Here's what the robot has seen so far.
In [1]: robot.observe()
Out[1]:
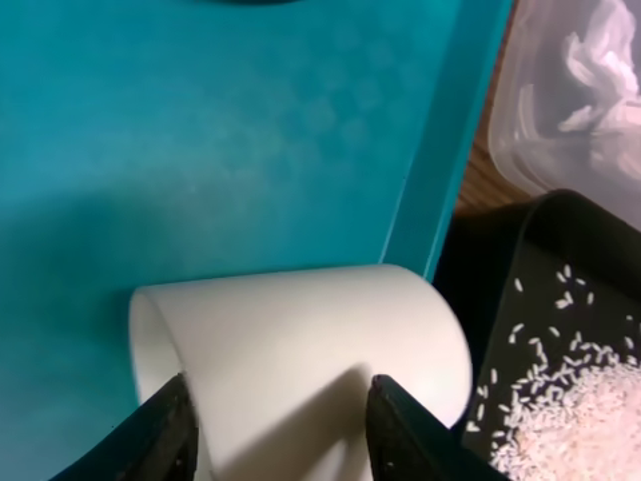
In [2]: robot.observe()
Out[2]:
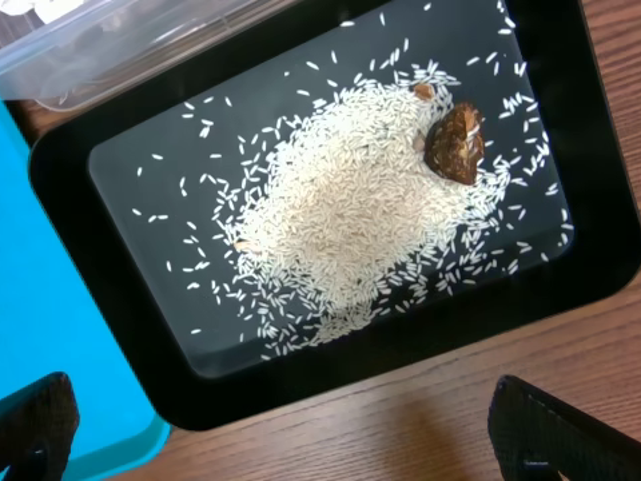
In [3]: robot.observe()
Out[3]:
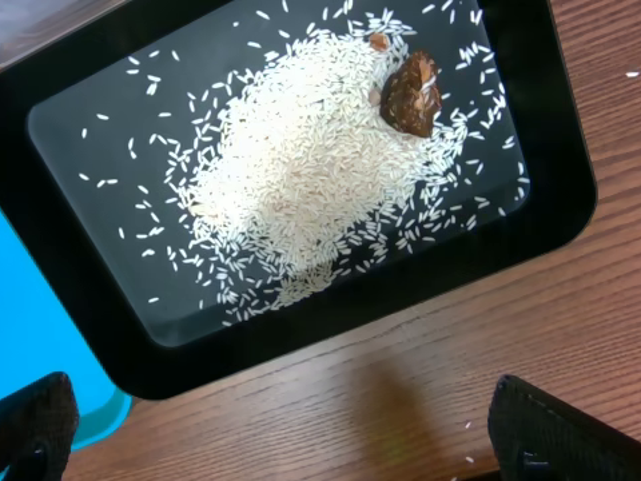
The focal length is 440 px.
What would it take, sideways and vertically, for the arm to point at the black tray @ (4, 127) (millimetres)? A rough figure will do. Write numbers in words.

left: one hundred forty-six millimetres, then up: thirty-one millimetres

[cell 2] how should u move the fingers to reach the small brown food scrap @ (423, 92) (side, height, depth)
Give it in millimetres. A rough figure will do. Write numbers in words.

right: seventy-five millimetres, then up: forty-six millimetres, then forward: one hundred seventy millimetres

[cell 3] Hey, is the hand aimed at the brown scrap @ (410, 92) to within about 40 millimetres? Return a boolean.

false

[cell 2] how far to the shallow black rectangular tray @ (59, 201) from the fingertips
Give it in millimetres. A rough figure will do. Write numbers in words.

one hundred ninety-three millimetres

